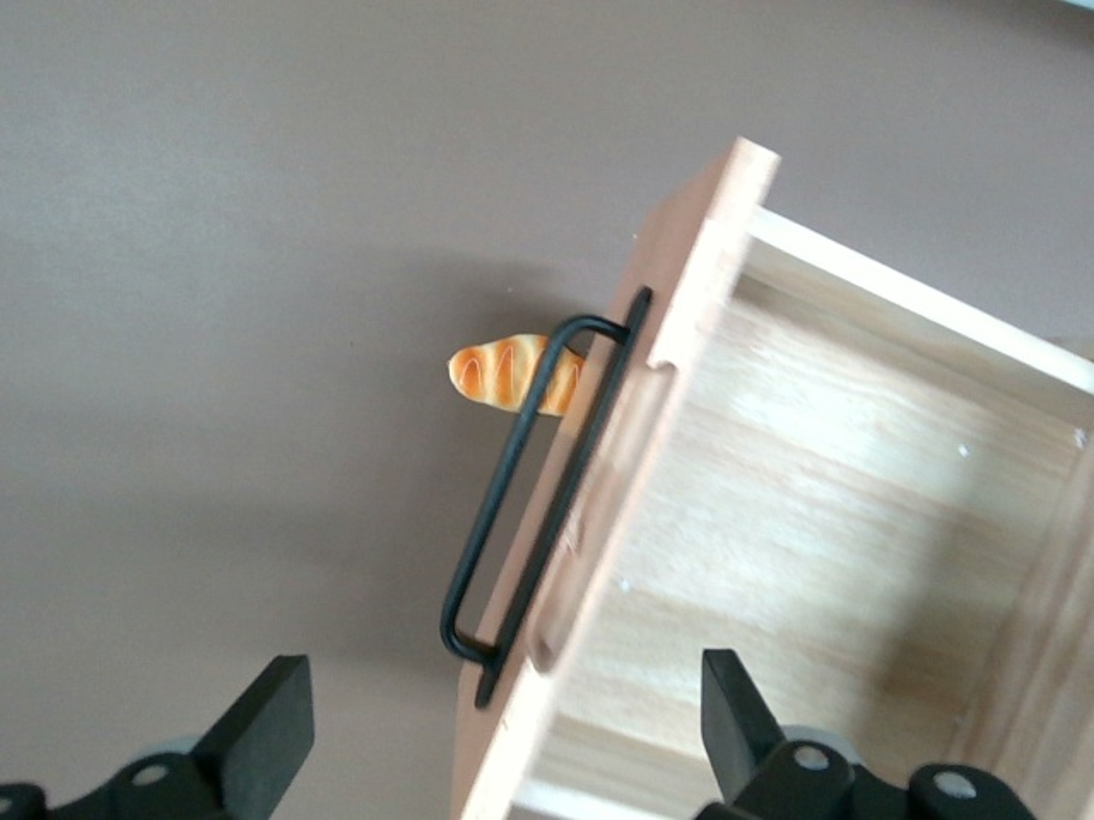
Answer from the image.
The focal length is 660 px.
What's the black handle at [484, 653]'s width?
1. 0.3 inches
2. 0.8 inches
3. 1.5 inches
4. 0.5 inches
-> 3
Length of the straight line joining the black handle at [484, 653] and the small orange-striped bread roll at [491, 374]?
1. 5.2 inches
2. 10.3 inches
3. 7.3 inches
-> 2
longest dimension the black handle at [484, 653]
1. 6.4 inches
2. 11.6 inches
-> 1
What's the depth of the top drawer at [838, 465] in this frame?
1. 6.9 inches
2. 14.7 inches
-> 2
